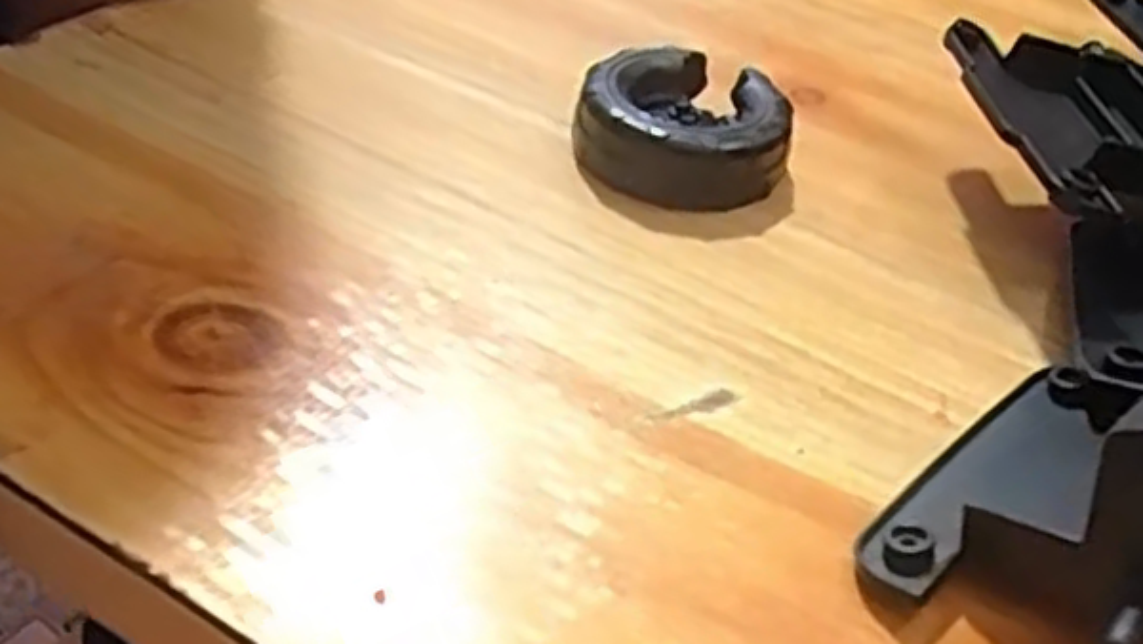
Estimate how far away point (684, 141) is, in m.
0.253
